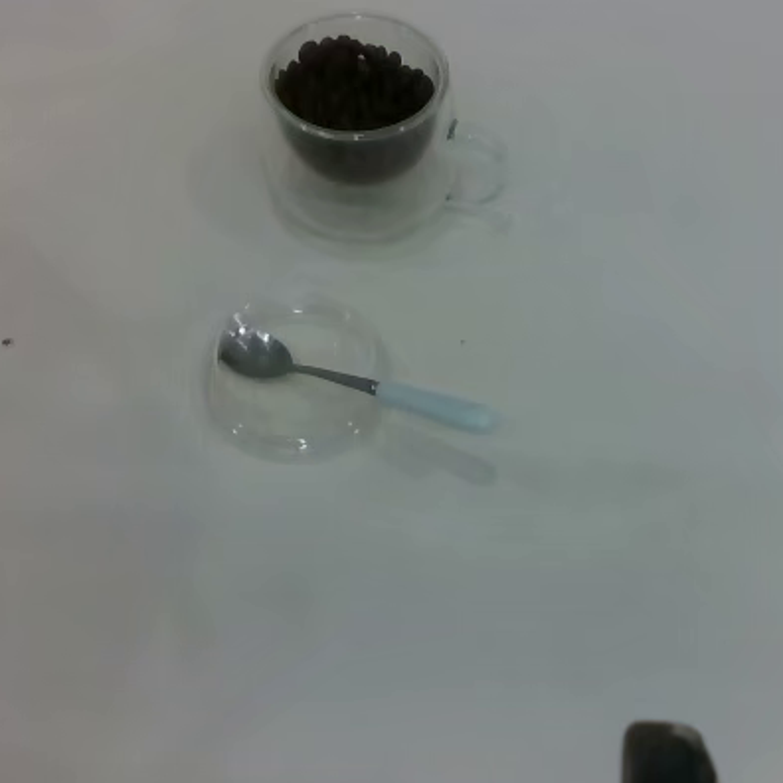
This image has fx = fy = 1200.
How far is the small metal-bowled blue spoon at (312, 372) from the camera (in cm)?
56.7
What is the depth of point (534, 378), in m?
0.571
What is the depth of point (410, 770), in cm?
47.0
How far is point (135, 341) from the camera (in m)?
0.573
